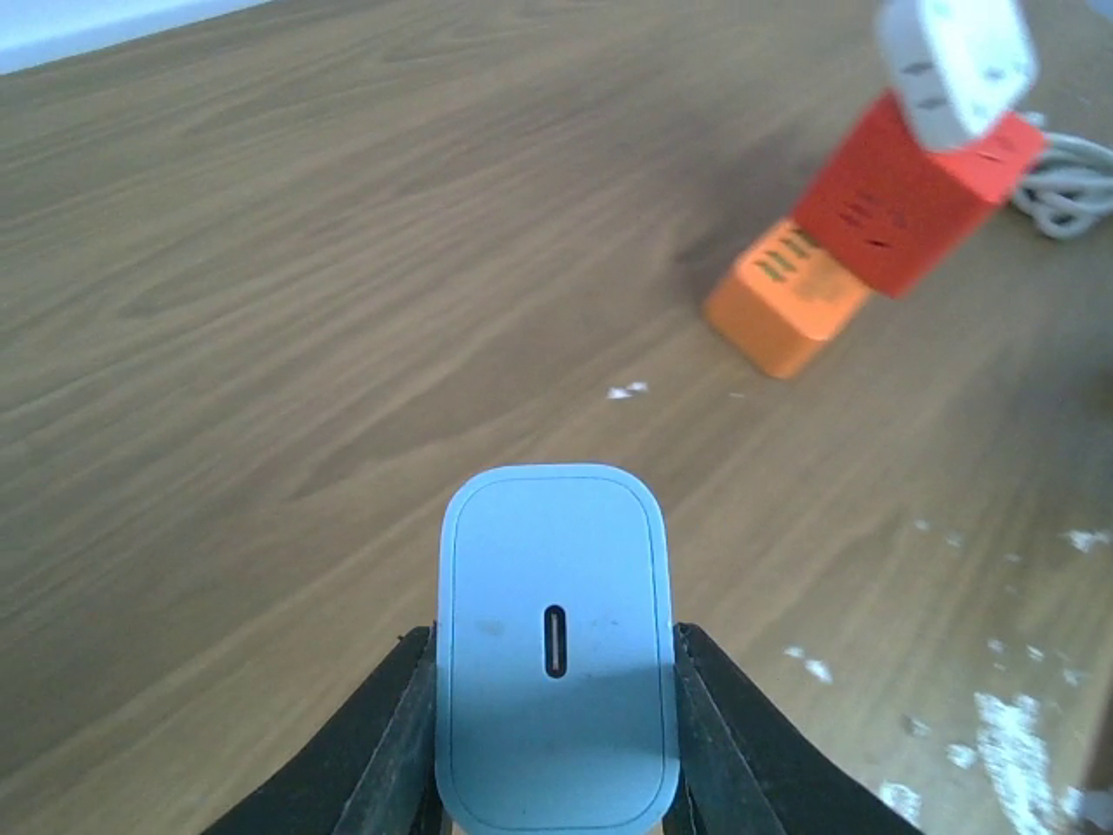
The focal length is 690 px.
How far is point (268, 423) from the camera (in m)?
0.231
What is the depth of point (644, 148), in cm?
34.6
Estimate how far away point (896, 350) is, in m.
0.324
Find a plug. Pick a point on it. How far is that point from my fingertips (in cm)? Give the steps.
Where the fingertips would meet: pixel (559, 669), depth ~ 9.5 cm
Plug: pixel (891, 204), depth ~ 26.3 cm
Ahead = object depth - fingertip depth = 26.3 - 9.5 = 16.8 cm
Right of the fingertips ~ 13.0 cm
Down from the fingertips ~ -12.0 cm
Straight-line distance = sqrt(ahead**2 + right**2 + down**2) = sqrt(16.8**2 + 13.0**2 + (-12.0)**2) = 24.4 cm
